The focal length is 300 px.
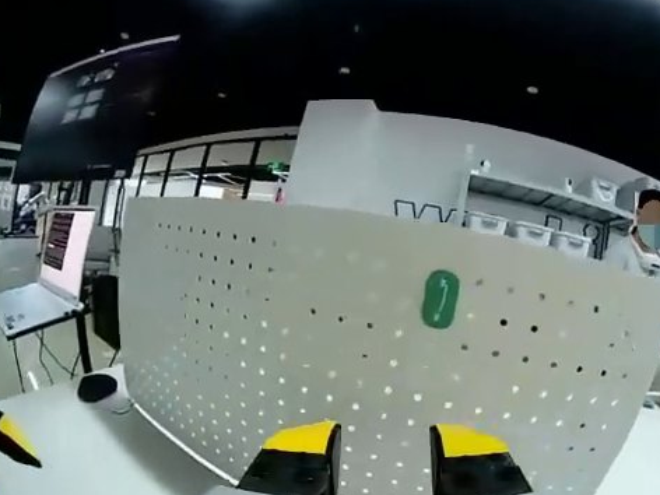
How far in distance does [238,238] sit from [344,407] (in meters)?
0.191

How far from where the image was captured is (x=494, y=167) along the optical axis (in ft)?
7.368

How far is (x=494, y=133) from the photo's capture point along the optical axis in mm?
2269

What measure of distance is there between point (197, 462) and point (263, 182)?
12.318ft

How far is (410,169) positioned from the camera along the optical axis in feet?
8.269

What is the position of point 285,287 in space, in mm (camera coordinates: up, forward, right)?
(-35, 263, -40)

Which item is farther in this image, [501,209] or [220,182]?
[220,182]

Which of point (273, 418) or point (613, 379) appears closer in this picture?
point (613, 379)

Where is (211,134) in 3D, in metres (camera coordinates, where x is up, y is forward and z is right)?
(1.776, 4.138, -1.882)

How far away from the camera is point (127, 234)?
40.3cm

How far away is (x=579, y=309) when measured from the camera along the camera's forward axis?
160 millimetres

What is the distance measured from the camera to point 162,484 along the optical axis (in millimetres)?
253

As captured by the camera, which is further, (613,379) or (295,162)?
(295,162)

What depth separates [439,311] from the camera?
0.673ft

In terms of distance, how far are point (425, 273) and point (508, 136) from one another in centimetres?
273.3

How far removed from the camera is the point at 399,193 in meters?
2.544

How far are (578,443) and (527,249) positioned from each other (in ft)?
0.606
